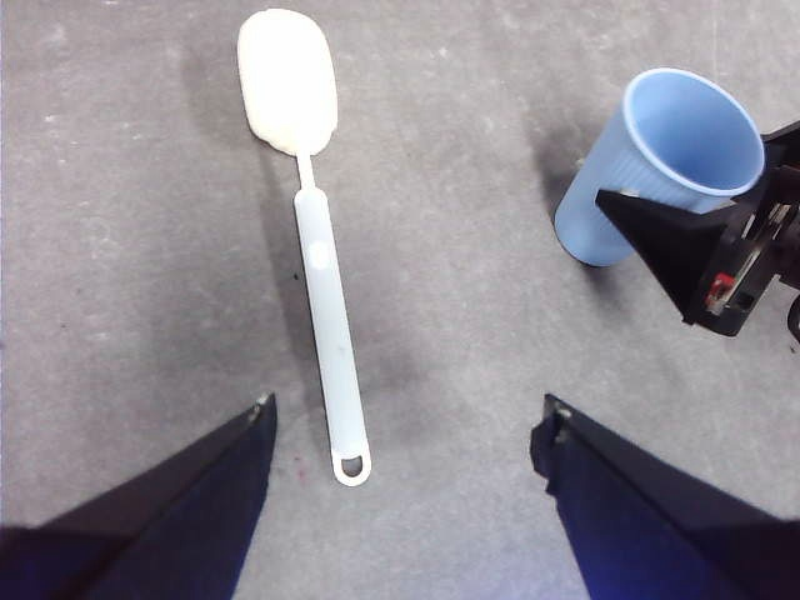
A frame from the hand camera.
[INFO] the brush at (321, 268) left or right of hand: left
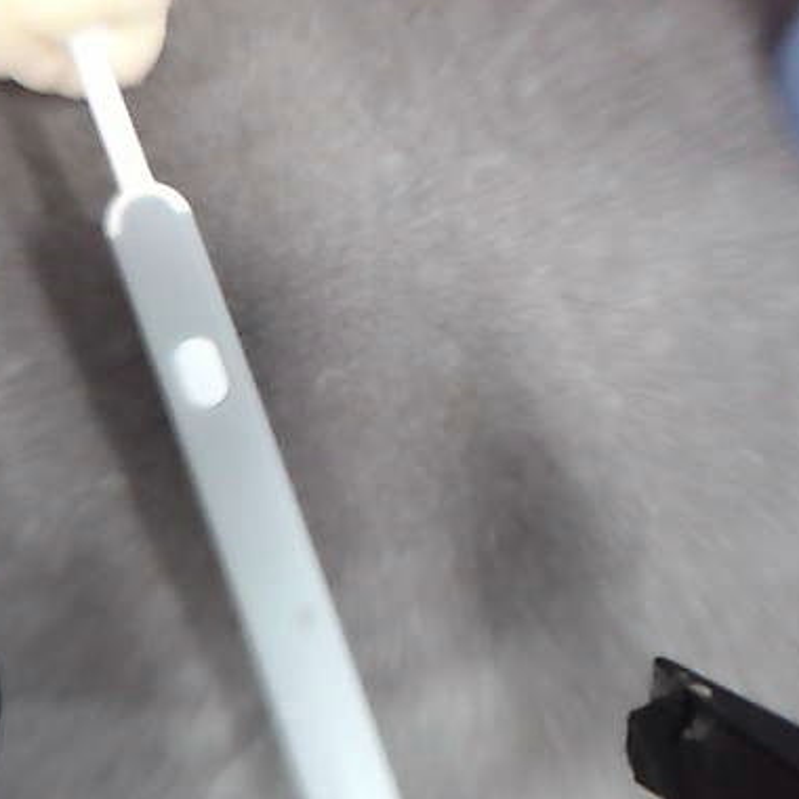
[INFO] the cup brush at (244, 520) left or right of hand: left
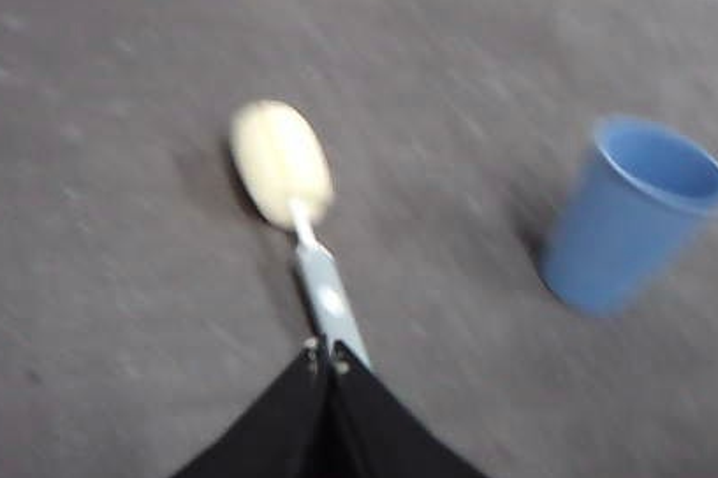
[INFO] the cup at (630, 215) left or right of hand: right
